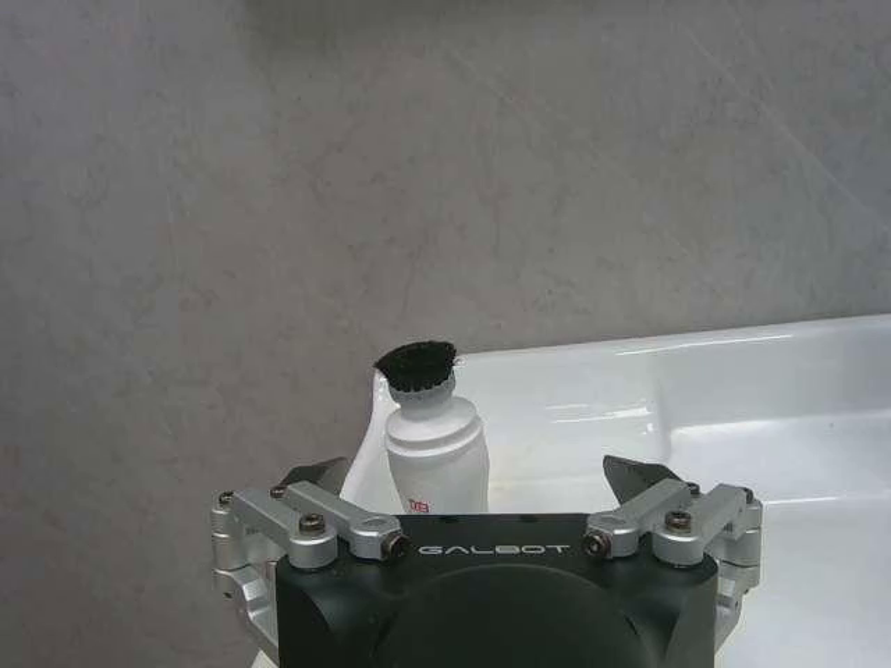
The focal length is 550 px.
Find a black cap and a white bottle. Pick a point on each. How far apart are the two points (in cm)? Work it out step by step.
Black cap: at (415, 368), depth: about 20.3 cm
White bottle: at (437, 452), depth: about 20.1 cm
Offset in the image plane: about 3.2 cm
Depth offset = 20.3 - 20.1 = 0.2 cm
Total distance = sqrt(offset in the image plane^2 + depth offset^2) = sqrt(3.2^2 + 0.2^2) = 3.2 cm
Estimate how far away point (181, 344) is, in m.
0.459
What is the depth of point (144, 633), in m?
0.567
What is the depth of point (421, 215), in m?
0.408
